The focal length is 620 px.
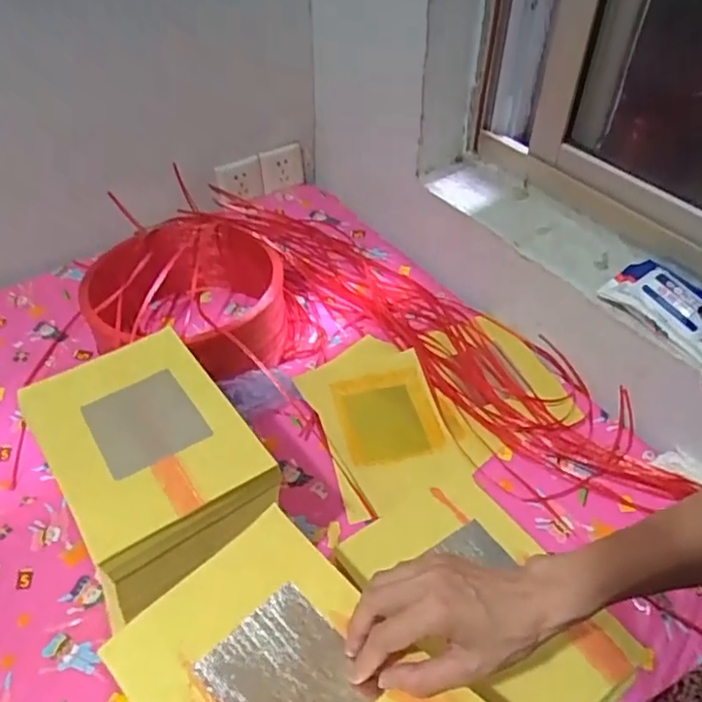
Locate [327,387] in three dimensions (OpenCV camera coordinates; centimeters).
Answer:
(-3.2, 4.9, 84.1)

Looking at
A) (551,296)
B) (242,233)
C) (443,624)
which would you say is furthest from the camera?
(242,233)

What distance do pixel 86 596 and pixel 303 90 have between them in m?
0.786

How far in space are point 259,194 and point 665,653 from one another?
0.974 m

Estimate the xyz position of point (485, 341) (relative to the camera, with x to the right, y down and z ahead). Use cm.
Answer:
(19.4, -1.3, 89.4)

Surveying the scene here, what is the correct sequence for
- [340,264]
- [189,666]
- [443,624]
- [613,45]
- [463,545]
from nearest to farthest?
[443,624] → [189,666] → [463,545] → [613,45] → [340,264]

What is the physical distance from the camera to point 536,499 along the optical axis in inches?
28.00

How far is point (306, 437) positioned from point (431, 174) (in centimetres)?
47.6

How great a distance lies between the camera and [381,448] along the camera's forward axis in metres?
0.775

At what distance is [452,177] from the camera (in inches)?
37.91

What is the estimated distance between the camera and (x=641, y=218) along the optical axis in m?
0.746

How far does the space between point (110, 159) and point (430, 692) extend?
90.2 cm

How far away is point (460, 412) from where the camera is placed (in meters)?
0.805

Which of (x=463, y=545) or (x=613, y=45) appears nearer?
(x=463, y=545)

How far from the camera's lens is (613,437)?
75.8cm

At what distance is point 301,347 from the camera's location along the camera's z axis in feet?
2.966

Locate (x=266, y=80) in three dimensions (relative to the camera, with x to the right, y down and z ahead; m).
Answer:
(-0.134, -0.428, 0.981)

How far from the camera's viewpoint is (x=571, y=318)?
0.812 m

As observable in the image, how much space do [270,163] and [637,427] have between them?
0.805 m

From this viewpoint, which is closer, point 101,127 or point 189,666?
point 189,666

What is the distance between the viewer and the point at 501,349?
88.5 cm

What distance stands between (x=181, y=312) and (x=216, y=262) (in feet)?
0.325

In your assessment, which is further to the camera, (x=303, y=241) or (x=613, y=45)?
(x=303, y=241)
